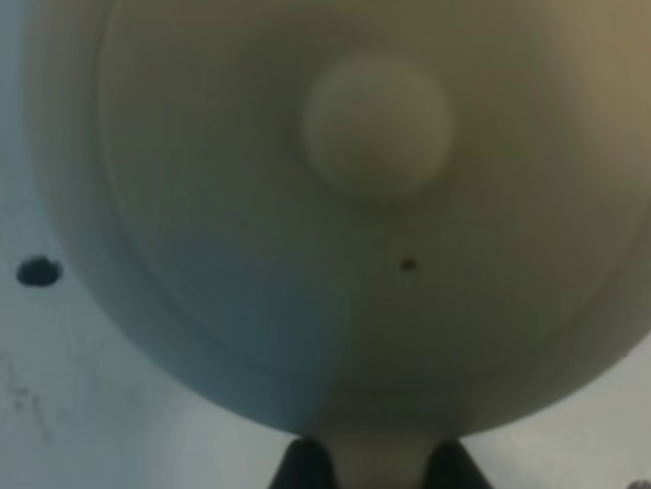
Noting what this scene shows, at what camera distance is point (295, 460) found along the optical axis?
113 millimetres

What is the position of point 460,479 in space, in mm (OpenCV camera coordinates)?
(16, 27, 106)

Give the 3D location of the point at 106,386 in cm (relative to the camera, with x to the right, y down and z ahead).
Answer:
(-4.2, 2.7, 17.8)

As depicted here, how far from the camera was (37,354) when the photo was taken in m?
0.177

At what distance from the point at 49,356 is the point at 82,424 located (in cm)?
1.5

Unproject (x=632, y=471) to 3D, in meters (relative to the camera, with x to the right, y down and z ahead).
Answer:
(0.062, 0.046, 0.186)

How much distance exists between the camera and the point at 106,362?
176mm

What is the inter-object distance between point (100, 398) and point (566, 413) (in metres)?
0.091

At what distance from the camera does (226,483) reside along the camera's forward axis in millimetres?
182

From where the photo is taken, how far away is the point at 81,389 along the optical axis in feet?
0.585

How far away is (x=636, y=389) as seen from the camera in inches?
7.16

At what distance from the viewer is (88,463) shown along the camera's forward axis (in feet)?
0.597

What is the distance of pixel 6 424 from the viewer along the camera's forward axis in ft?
0.594

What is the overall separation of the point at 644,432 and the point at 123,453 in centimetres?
10.3

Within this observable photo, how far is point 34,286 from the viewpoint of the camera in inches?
6.85
